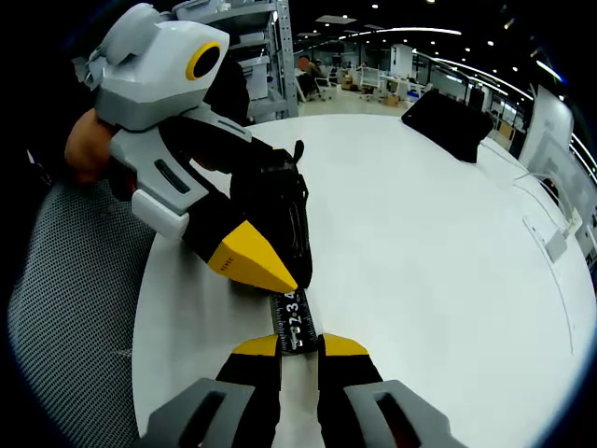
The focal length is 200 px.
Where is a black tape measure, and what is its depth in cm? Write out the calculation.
Location: (293, 321)
Edge pixels: (275, 327), (311, 317)
Size in the image = √((311 − 275)² + (327 − 317)²) = 37 px
Actual size ≈ 2.2 cm
Depth = focal length × actual size / size in the image = 200 × 2.2 / 37 = 11.9 cm
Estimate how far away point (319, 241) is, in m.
0.187
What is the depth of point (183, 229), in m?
0.090
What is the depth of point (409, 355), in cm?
11.0
